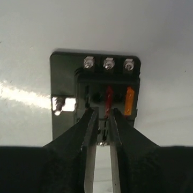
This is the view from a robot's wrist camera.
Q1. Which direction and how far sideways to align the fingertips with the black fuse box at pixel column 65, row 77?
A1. 2.7 centimeters left

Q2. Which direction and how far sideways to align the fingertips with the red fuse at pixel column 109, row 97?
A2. 0.7 centimeters right

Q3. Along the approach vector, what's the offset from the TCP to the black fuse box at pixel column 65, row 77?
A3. approx. 3.1 centimeters

